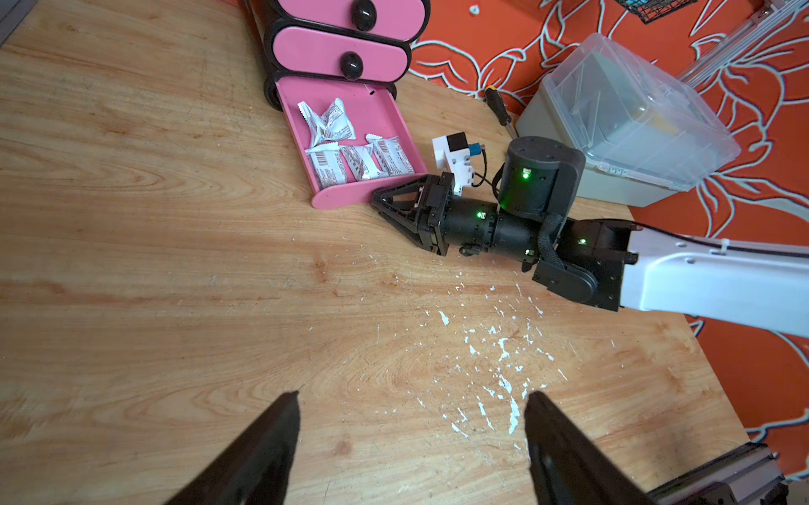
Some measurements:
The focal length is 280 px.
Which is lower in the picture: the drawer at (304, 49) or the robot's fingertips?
the robot's fingertips
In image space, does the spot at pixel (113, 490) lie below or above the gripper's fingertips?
below
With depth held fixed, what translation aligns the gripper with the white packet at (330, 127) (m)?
left: 0.107 meters, up: 0.048 meters
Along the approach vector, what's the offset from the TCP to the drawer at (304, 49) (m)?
0.341 meters
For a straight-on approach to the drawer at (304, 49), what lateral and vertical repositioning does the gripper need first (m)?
left: 0.124 meters, up: 0.131 meters
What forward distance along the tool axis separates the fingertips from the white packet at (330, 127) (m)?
0.353 meters
